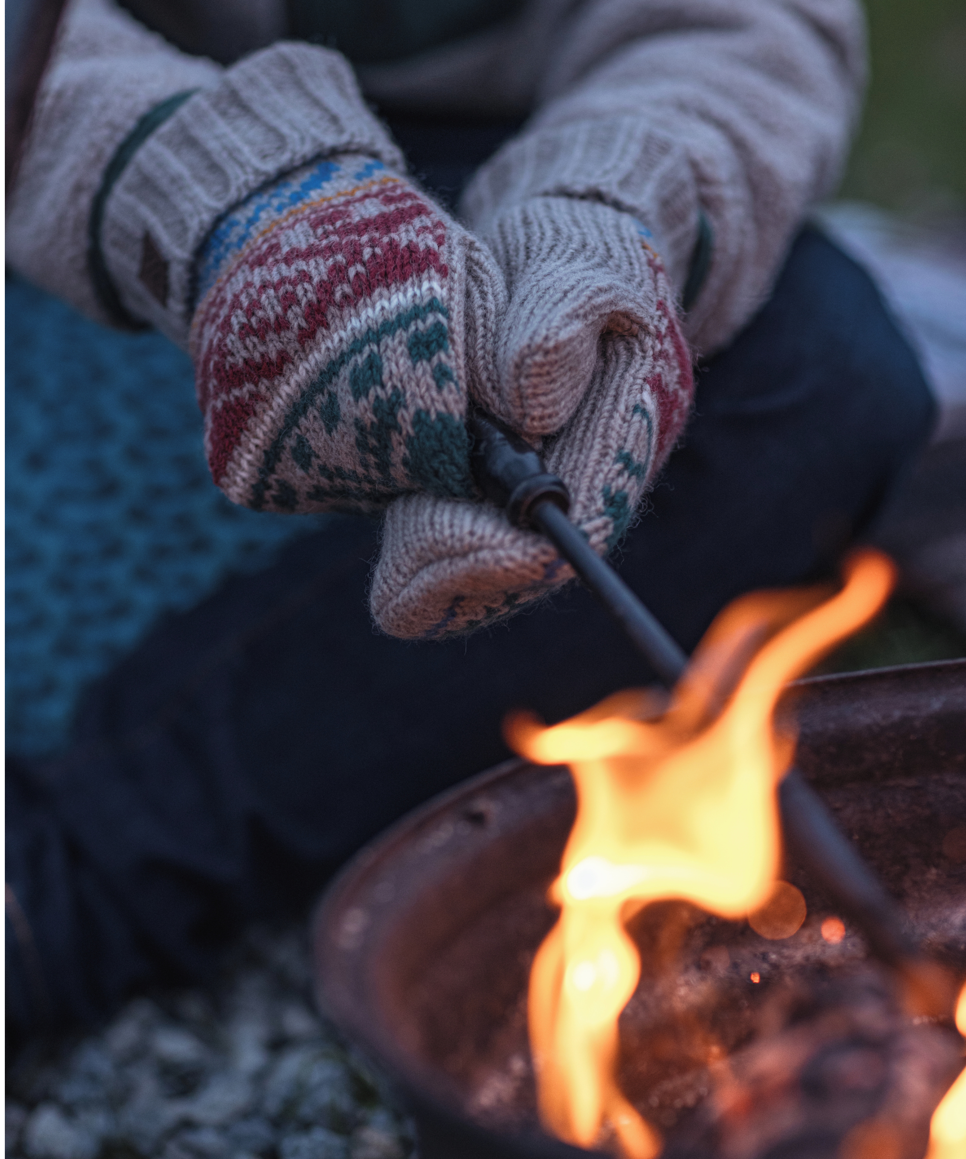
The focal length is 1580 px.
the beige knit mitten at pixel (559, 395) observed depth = 60 centimeters
